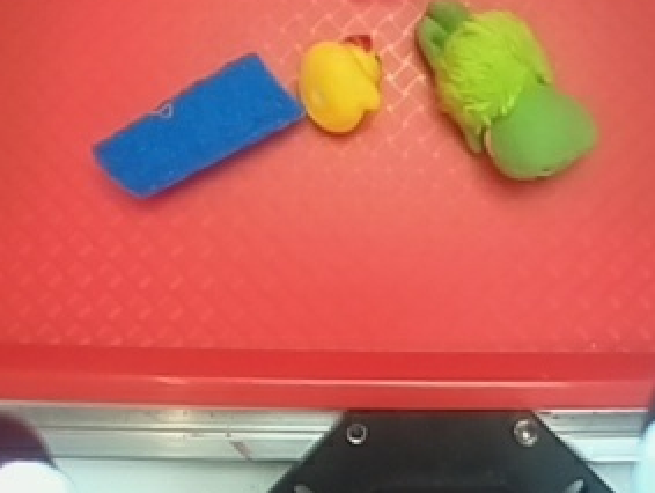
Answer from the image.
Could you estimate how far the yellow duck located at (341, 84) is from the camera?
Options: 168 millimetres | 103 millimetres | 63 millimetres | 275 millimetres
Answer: 275 millimetres
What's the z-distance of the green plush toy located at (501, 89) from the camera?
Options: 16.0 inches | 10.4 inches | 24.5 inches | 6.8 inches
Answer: 10.4 inches
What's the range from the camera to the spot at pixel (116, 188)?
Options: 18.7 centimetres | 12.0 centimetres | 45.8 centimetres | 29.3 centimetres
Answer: 29.3 centimetres
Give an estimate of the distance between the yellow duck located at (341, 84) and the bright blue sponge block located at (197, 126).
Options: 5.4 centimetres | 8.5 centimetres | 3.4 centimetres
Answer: 5.4 centimetres
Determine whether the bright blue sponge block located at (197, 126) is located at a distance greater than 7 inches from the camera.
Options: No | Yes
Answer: Yes
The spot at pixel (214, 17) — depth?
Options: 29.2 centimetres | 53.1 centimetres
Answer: 29.2 centimetres
